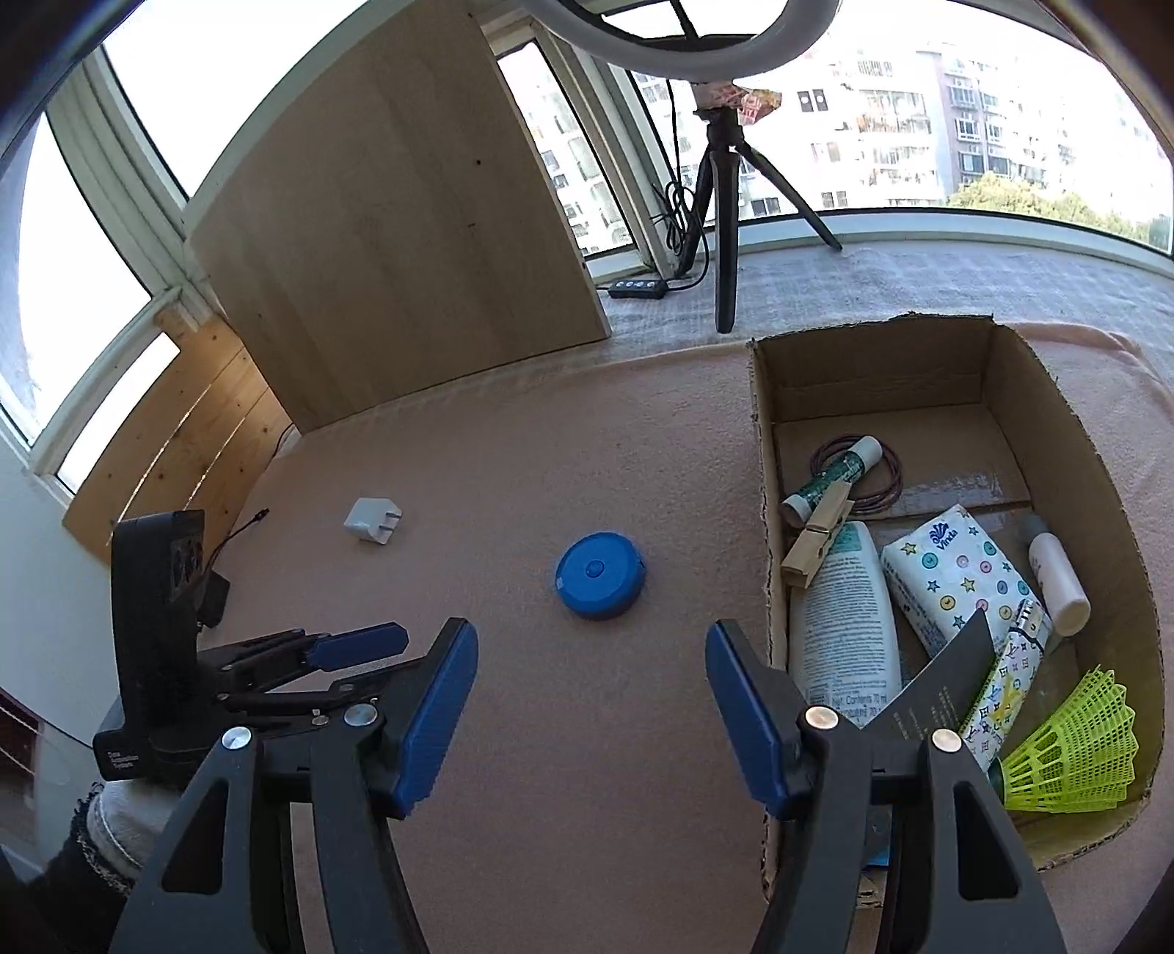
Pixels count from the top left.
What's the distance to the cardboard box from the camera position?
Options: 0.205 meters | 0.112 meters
0.205 meters
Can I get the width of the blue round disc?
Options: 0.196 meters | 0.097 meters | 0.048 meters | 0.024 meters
0.048 meters
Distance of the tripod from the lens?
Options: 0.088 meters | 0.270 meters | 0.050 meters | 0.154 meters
0.270 meters
